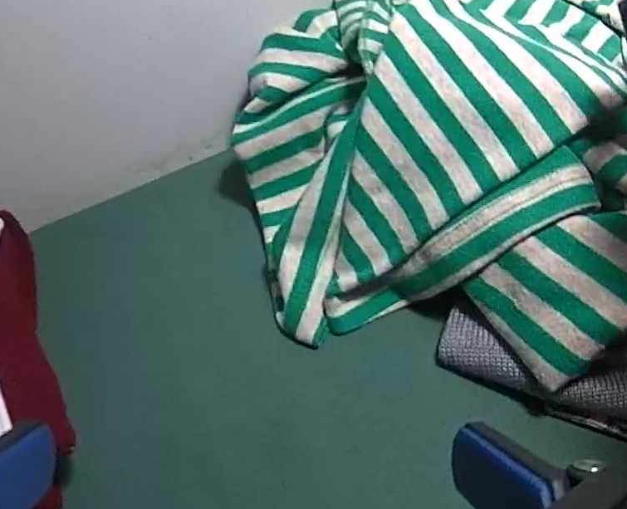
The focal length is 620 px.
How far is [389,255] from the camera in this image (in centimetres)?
28.8

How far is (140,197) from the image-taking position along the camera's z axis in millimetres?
392

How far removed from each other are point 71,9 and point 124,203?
0.133 metres

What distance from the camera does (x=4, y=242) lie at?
12.79 inches

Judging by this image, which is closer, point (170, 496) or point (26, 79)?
point (170, 496)

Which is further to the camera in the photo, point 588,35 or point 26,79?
point 26,79

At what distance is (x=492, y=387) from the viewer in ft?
0.883

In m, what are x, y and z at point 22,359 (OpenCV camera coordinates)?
(-0.136, 0.049, 0.267)

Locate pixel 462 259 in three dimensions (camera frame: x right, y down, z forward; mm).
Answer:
(65, 2, 267)

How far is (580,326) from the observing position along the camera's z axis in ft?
0.758

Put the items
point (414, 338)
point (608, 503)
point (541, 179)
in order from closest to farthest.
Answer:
point (608, 503) → point (541, 179) → point (414, 338)

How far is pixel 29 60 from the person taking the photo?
12.54 inches

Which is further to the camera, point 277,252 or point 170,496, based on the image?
point 277,252

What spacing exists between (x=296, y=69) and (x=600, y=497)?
0.970 ft

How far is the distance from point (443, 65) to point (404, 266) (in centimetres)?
9.6

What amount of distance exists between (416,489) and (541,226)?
4.75 inches

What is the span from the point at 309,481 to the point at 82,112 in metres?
0.251

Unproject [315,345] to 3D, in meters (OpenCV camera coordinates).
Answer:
(0.001, 0.044, 0.298)

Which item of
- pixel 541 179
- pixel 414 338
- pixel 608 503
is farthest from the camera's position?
pixel 414 338

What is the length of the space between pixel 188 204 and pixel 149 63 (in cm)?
9.1

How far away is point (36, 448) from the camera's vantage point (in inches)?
4.75

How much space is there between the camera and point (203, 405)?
0.289 meters

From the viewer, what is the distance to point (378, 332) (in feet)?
0.978
